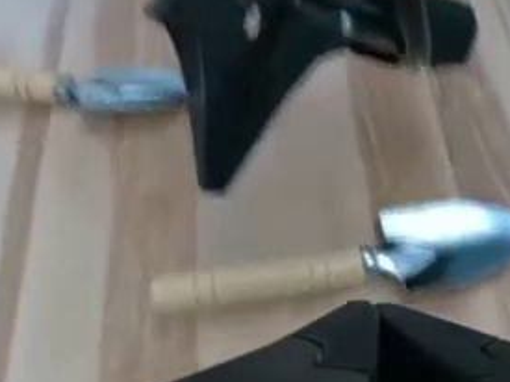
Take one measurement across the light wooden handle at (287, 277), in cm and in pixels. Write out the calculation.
True size ~ 10.0 cm
Edges: (153, 296), (364, 267)
Size in the image = sqrt((364 - 153)**2 + (296 - 267)**2) = 213 px
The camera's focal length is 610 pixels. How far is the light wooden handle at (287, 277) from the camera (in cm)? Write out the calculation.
Depth = focal length * true size / size in the image = 610 * 10.0 / 213 = 28.6 cm
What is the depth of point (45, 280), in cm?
29.8
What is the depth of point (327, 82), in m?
0.341
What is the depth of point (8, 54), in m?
0.387
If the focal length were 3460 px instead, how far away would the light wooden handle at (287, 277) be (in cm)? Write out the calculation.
Depth = focal length * true size / size in the image = 3460 * 10.0 / 213 = 162.4 cm
